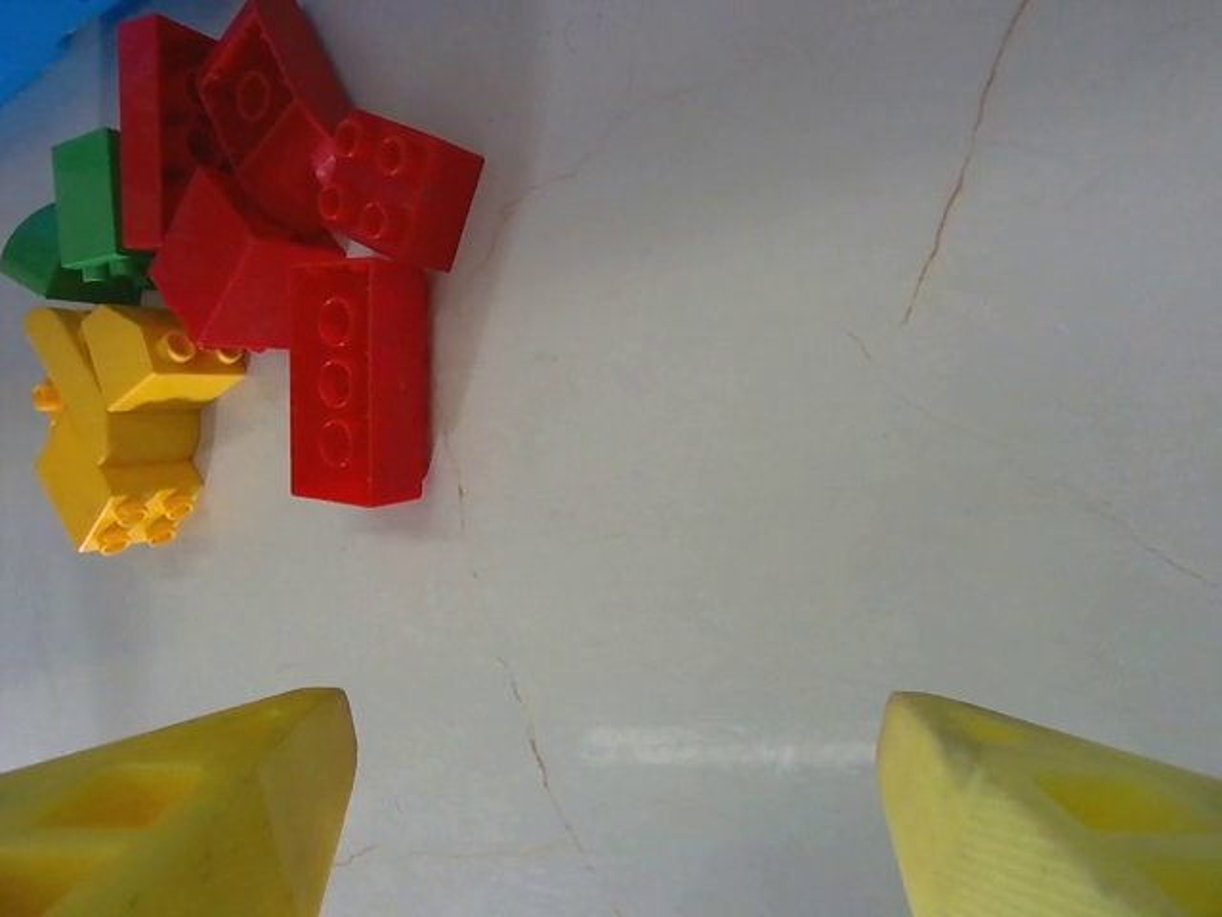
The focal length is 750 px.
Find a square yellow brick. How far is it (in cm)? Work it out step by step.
Position in the image: (111, 511)
Edges: (39, 475), (181, 520)
Apparent size = √((181 - 39)² + (520 - 475)²) = 149 px
Physical size ≈ 4.9 cm
Distance from the camera = focal length · physical size / apparent size = 750 · 4.9 / 149 = 24.7 cm
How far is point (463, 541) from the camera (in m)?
0.21
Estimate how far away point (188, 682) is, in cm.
27.8
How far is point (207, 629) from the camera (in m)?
0.27
